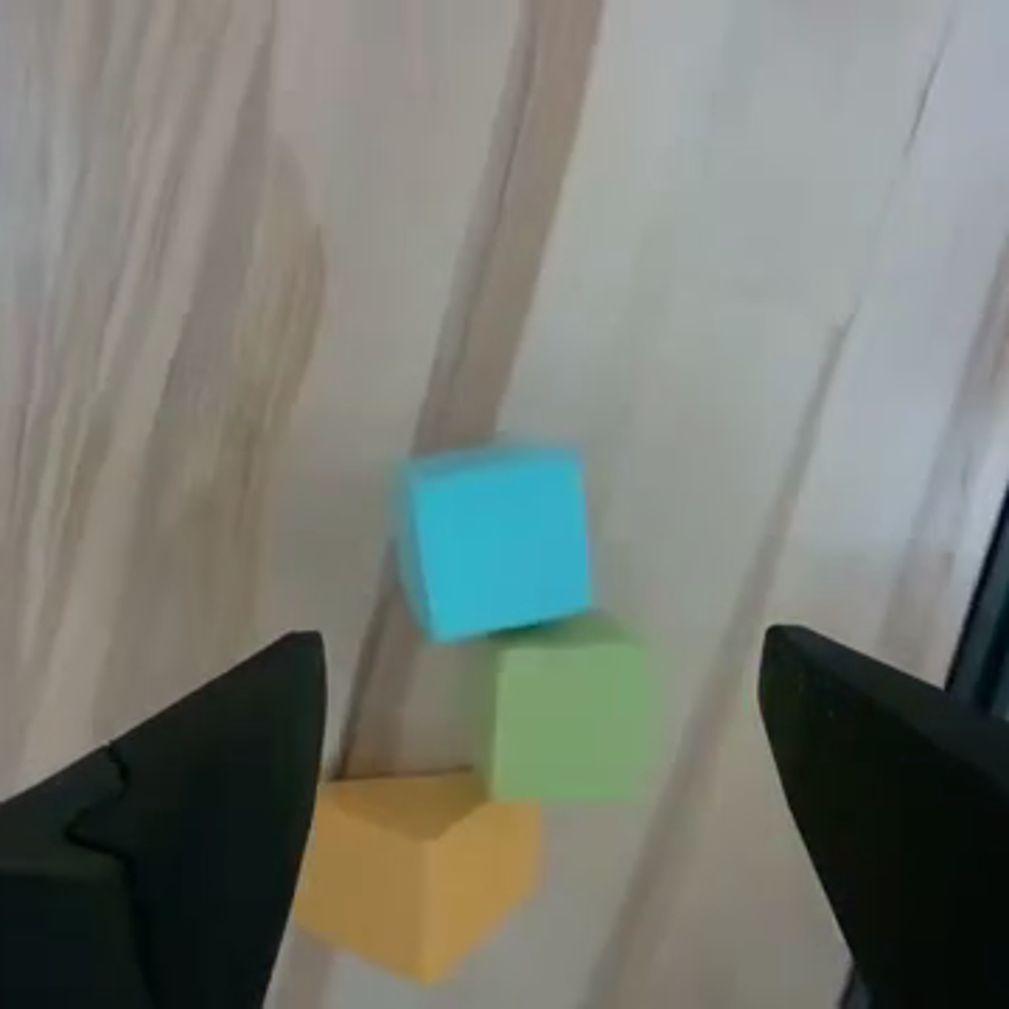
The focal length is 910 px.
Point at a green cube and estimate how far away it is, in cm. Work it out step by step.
Location: (570, 713)
Edges: (571, 620), (571, 800)
Size in pixels = 800 − 620 = 180 px
Actual size ≈ 3.3 cm
Depth = focal length × actual size ÷ size in pixels = 910 × 3.3 ÷ 180 = 16.7 cm
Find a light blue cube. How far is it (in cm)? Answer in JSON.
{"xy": [494, 542], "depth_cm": 15.5}
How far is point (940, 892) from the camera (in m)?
0.07
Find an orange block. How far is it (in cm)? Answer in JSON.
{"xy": [416, 870], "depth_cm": 16.7}
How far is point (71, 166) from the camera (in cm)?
15.7
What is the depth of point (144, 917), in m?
0.06
